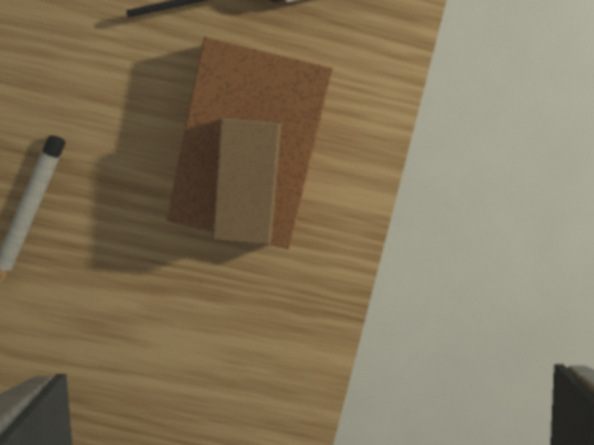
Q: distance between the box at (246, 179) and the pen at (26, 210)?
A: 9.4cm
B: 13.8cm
B
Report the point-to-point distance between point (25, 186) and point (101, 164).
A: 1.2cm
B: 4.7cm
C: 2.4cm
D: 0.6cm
B
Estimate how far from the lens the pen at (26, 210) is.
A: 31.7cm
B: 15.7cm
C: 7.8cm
A
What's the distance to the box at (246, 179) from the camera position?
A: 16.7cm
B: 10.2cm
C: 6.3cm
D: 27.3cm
D
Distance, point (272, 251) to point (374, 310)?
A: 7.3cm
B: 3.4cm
A
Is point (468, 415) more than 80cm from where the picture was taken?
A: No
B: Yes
A
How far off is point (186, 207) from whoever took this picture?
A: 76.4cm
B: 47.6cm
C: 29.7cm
C
